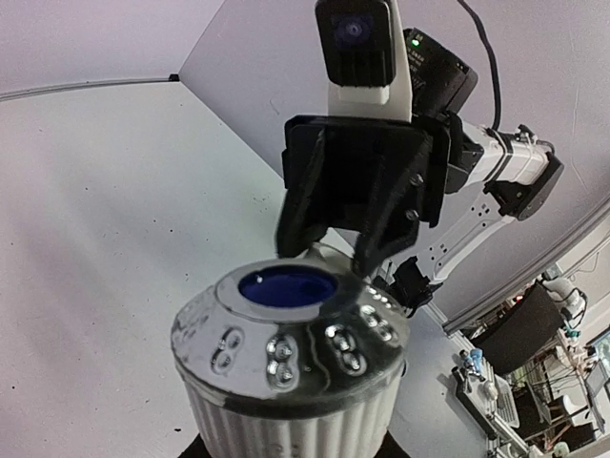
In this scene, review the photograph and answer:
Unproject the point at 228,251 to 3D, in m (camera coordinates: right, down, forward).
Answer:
(-0.112, 0.046, 0.519)

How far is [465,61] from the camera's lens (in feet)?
1.90

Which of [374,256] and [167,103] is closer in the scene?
[374,256]

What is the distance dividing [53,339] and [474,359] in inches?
36.74

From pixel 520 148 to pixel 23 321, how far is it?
597 mm

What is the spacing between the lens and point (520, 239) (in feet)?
2.18

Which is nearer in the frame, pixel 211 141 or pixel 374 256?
pixel 374 256

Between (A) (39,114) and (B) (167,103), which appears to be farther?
(B) (167,103)

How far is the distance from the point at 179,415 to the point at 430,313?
2.339 feet

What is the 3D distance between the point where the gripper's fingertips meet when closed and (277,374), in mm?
51

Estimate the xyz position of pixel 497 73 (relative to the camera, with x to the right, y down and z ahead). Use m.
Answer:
(0.434, -0.323, 0.561)

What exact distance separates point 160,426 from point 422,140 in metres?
0.35

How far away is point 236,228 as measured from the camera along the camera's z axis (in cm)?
57.1

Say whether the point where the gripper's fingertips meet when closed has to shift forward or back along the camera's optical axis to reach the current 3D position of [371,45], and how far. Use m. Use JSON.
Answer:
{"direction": "forward", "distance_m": 0.044}

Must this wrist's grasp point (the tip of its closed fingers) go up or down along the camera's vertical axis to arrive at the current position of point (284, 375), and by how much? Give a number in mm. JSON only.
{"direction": "up", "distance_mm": 26}

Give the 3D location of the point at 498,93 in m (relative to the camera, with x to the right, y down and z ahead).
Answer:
(0.440, -0.283, 0.574)

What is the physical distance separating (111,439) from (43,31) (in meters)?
0.62

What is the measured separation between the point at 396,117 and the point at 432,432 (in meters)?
0.61

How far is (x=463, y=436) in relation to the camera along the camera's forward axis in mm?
554

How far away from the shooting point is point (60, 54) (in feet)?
1.47

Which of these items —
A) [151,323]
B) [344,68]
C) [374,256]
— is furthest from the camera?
[151,323]

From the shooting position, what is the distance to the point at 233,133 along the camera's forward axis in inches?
31.04

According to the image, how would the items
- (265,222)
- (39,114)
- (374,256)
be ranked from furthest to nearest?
(265,222), (39,114), (374,256)

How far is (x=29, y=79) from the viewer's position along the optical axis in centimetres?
41.9

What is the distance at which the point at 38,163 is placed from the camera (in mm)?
364

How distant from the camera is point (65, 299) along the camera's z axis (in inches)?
11.55

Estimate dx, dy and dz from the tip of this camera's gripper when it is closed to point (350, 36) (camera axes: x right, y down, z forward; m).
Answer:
(0.025, -0.141, 0.044)
